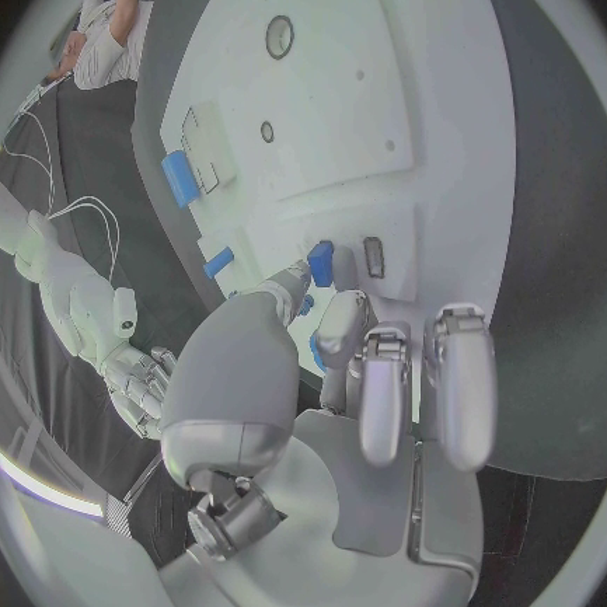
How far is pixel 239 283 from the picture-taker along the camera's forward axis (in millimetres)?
266

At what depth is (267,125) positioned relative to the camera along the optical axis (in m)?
0.108

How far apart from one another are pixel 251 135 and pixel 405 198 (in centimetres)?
11.6

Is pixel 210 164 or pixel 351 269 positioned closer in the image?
pixel 351 269

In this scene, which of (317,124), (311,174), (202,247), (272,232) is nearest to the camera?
(317,124)

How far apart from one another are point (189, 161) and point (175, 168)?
2.1cm

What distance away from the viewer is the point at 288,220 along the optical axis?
0.149 m

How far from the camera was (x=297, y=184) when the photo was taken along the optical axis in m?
0.119

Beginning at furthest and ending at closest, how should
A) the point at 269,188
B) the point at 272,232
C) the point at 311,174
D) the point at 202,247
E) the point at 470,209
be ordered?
1. the point at 202,247
2. the point at 272,232
3. the point at 269,188
4. the point at 311,174
5. the point at 470,209

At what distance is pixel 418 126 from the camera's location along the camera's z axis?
6.3 cm

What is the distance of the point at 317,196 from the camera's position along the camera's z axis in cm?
12.2

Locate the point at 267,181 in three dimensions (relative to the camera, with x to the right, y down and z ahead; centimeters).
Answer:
(-2.9, -7.6, 13.5)

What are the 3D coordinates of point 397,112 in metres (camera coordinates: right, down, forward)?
(0.041, -0.069, 0.062)

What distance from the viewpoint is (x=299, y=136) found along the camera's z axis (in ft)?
0.322

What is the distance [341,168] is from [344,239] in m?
0.037

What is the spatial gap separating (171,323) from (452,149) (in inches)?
49.64

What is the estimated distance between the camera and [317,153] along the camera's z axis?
0.098 metres

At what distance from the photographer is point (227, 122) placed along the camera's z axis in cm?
13.1

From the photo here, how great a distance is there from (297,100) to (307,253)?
9.0cm

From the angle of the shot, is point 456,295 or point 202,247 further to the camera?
point 202,247

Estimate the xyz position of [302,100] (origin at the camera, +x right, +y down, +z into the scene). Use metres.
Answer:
(-0.002, -0.092, 0.084)

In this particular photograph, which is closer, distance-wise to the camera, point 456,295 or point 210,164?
point 456,295

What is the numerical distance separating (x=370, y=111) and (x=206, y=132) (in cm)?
14.5
